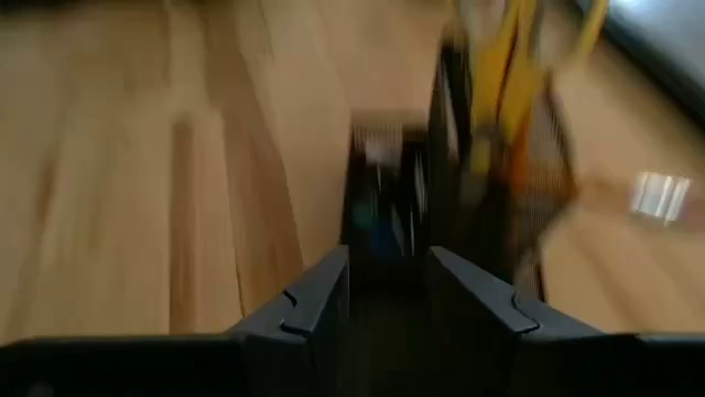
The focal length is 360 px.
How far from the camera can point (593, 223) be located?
0.817ft

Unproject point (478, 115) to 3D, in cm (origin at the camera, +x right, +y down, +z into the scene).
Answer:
(5.9, -4.2, 17.8)

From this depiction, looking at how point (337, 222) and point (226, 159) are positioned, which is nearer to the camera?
point (337, 222)

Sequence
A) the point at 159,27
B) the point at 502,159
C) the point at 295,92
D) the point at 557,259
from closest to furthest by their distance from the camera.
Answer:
1. the point at 502,159
2. the point at 557,259
3. the point at 295,92
4. the point at 159,27

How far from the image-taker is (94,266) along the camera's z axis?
247mm

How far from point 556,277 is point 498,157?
0.346ft

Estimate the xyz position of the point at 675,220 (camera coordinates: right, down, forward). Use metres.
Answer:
(0.220, 0.014, 0.248)

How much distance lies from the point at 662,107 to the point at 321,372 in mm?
377

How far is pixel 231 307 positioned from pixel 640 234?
278mm

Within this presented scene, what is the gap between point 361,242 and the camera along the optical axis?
0.740ft

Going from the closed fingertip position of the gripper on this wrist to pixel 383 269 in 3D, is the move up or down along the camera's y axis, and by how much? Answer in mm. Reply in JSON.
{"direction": "down", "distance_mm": 24}

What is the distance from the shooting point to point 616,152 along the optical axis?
0.281 meters

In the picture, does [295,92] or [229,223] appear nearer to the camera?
[229,223]

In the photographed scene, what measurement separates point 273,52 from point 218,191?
0.172 meters

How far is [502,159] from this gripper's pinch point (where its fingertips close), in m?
0.098

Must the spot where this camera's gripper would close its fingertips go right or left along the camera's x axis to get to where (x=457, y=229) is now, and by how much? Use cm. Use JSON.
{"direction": "right", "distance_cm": 4.1}

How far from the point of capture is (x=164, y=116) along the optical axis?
32.3 cm

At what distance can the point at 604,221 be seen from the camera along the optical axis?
0.250 m

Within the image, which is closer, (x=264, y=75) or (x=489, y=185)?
(x=489, y=185)

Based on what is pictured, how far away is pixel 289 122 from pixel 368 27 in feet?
0.513

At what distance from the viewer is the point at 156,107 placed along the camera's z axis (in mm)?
330

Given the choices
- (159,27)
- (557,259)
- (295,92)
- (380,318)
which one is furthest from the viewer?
(159,27)

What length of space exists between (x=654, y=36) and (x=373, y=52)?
0.268m

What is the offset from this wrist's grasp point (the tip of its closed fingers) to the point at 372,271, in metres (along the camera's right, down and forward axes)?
(-0.003, 0.025, 0.108)

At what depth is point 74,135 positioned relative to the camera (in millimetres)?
315

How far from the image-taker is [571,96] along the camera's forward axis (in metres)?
0.316

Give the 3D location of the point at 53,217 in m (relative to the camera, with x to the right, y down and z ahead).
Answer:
(-0.233, 0.014, 0.269)
